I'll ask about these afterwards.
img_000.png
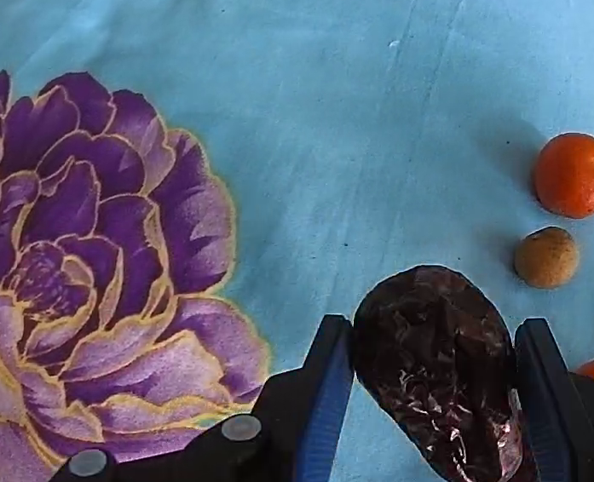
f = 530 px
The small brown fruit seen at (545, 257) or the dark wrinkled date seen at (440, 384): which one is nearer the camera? the dark wrinkled date
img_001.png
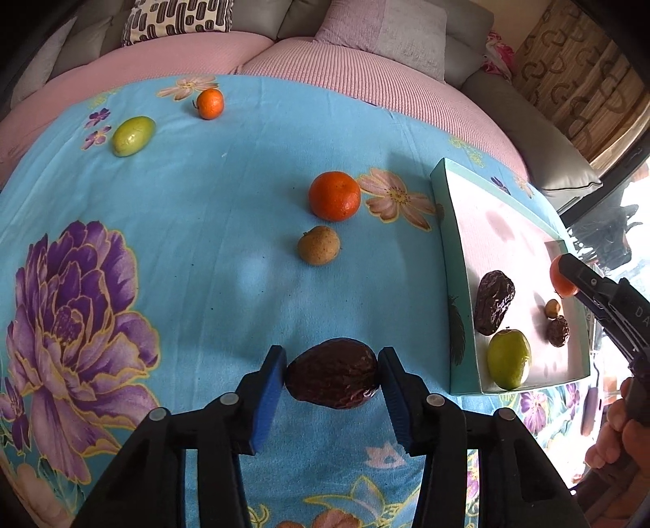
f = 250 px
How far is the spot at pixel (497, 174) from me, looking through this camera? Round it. ~13 inches
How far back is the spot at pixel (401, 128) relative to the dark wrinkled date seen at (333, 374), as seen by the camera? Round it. ~7 inches
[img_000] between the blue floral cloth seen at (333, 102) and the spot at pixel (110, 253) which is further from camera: the blue floral cloth seen at (333, 102)
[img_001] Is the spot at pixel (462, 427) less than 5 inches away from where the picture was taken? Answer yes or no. yes
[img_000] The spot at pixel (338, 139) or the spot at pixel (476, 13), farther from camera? the spot at pixel (476, 13)
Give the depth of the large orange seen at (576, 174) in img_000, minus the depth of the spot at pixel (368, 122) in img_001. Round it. -3 inches
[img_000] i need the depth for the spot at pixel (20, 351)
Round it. ~6 inches
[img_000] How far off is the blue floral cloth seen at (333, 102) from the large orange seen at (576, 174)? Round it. ~4 inches
